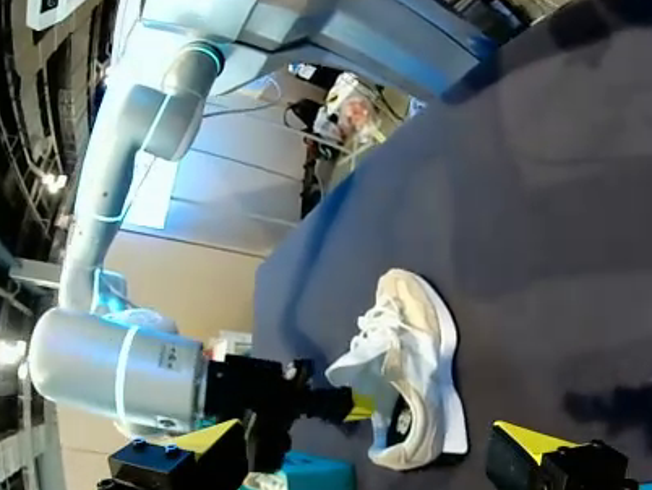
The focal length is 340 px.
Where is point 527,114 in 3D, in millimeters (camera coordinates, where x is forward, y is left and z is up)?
(397, -272, 196)

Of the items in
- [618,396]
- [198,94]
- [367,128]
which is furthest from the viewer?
[367,128]

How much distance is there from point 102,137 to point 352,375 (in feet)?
1.990

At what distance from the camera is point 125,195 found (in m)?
0.554

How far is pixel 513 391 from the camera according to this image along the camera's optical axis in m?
0.325

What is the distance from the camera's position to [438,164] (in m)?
0.543

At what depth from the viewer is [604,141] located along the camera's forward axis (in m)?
0.288

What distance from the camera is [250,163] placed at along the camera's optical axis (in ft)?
9.105

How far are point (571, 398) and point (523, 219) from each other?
0.222m

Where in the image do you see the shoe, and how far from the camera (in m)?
[411,362], 0.382 m

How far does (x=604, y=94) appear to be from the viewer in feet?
0.952

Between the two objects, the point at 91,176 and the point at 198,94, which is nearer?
the point at 91,176

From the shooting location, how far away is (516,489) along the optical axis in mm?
64

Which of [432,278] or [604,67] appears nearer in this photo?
[604,67]

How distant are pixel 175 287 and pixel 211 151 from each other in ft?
3.693

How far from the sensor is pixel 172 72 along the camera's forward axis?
24.75 inches

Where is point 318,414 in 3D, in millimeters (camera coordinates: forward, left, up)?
(337, 11, -181)

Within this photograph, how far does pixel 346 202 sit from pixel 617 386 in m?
0.665
